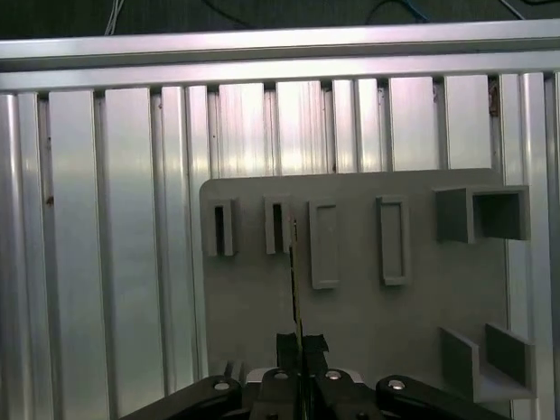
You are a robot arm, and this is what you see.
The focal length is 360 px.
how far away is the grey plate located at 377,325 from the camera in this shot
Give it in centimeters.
24.4 centimeters

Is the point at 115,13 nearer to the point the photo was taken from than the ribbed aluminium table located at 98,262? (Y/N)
N

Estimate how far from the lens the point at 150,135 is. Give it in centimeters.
25.1 centimeters

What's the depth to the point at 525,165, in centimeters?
25.6 centimeters

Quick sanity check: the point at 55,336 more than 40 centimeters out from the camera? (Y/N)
N

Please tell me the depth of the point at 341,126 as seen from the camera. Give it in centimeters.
25.3 centimeters

